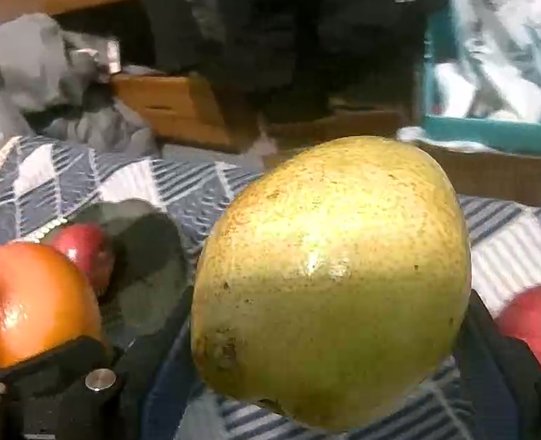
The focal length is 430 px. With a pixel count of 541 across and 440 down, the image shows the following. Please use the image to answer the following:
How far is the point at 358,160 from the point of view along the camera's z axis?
0.308 feet

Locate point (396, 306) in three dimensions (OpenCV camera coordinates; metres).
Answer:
(0.025, 0.018, 0.083)

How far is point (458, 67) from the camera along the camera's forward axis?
52.3cm

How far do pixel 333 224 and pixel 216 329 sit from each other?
0.110 ft

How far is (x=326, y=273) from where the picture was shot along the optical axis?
8.1 centimetres

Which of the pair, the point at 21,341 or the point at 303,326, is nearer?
the point at 303,326

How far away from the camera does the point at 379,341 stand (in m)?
0.08

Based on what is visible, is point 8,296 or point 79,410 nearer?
point 79,410

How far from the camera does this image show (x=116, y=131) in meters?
0.99

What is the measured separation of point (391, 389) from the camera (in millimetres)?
86

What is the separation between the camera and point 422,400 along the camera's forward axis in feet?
0.89

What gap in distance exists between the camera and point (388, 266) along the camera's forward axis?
0.273 feet

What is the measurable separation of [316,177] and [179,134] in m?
0.99

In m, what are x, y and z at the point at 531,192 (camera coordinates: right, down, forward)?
(0.328, -0.031, 0.473)

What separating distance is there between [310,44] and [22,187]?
0.48 meters

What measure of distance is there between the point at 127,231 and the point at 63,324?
0.30 m

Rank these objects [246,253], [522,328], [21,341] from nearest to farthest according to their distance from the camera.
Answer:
[246,253] → [21,341] → [522,328]
